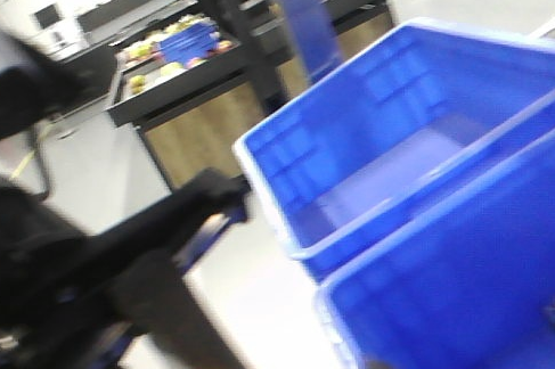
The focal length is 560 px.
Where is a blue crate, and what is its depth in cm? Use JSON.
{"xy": [439, 100], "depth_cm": 87.0}
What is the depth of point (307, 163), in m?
0.889
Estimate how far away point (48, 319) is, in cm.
16.4
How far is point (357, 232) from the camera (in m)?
0.502
